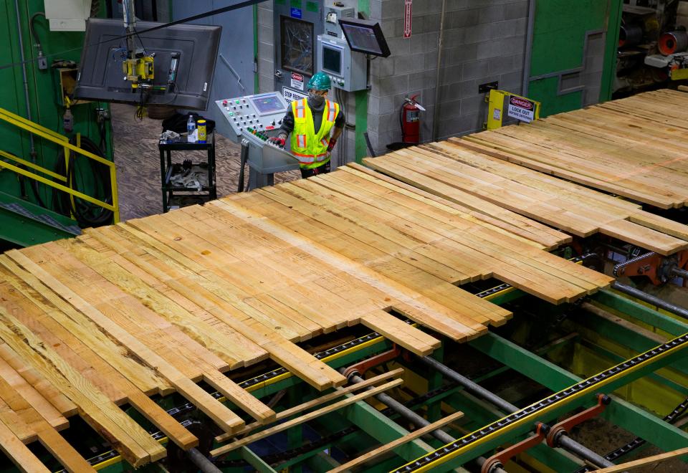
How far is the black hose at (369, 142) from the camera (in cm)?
1085.9
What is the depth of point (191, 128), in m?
9.70
